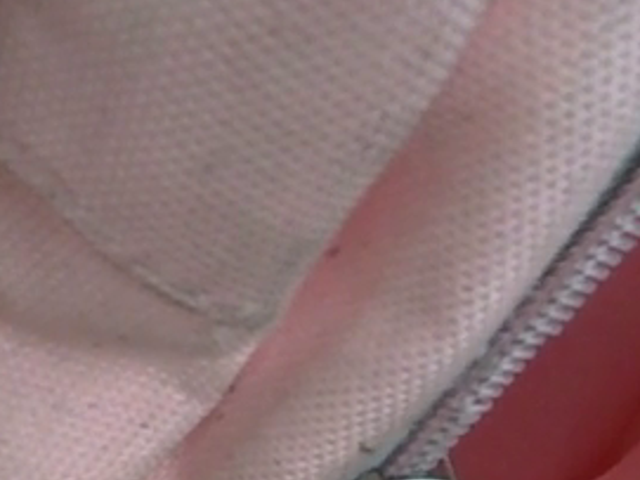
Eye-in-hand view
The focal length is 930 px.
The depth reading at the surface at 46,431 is 73 mm.
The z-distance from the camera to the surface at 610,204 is 70 mm.
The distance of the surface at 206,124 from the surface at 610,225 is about 31 mm.
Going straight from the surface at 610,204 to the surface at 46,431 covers 47 mm.
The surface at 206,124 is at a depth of 64 mm.
